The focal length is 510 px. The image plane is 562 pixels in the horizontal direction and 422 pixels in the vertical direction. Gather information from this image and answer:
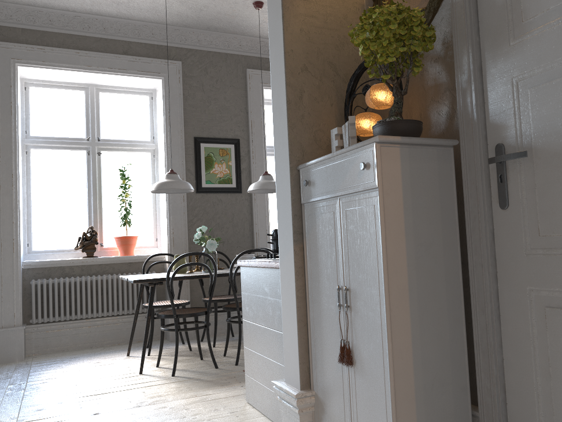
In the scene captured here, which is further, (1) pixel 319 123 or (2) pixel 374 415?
(1) pixel 319 123

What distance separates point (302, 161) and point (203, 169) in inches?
135

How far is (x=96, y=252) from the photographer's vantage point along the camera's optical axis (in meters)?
5.51

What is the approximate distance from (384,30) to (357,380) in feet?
4.26

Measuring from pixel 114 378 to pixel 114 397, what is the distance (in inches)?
21.2

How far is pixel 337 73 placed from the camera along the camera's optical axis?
2.46 metres

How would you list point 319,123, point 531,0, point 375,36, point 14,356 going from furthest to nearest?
1. point 14,356
2. point 319,123
3. point 375,36
4. point 531,0

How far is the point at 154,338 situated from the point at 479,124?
454 centimetres

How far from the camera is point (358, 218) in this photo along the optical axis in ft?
6.15

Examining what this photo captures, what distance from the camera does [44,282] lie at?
5.07m

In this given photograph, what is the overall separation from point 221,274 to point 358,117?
7.84 feet

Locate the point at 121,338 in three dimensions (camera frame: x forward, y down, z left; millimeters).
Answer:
(5380, 1315, 1643)

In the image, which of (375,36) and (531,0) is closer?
(531,0)

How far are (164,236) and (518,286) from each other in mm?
4406

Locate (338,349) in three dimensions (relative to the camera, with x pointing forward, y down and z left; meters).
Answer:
(2.03, 0.55, -0.23)

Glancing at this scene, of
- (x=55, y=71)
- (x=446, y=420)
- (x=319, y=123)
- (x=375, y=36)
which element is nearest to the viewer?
(x=446, y=420)

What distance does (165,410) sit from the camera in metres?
3.05

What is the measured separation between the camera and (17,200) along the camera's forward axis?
16.1 feet

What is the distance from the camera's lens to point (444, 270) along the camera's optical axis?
1.82m

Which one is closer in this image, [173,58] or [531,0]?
[531,0]

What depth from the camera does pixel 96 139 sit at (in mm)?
5608

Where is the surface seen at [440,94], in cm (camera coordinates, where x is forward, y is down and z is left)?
(206, -47, -65)

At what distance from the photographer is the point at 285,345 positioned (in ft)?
7.91
